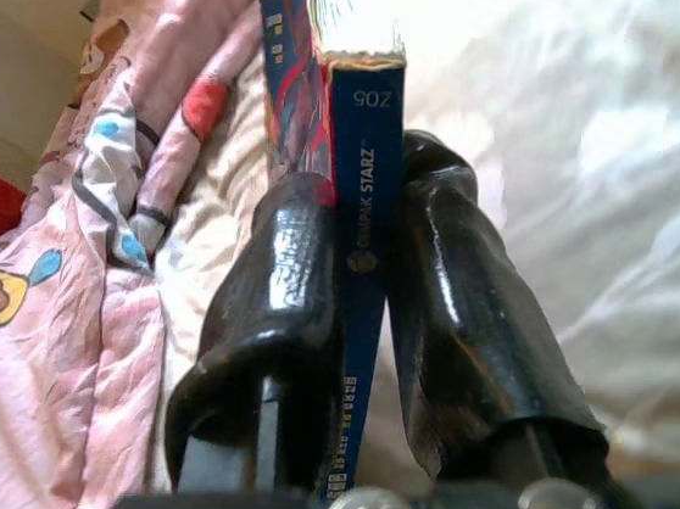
**Pixel (x=31, y=312) or pixel (x=105, y=491): which one is nearer the camera?**
Pixel (x=105, y=491)

**Estimate how far pixel (x=637, y=413) lies from pixel (x=31, y=312) in the physical scene.**
About 42.4cm

**How far away does pixel (x=39, y=358) sit from the point where this was shot?**
About 36.0cm

**How far away does pixel (x=495, y=113) sit from the point where this was shot?**
About 26.6cm

**Is it pixel (x=102, y=259) or pixel (x=637, y=413) that's farther from the camera?**
Pixel (x=102, y=259)

**How far is pixel (x=102, y=404) from me, looking through this camera?**
About 32.7cm

**What is the direct line distance between pixel (x=105, y=491) and pixel (x=102, y=404)?**
About 5.6cm

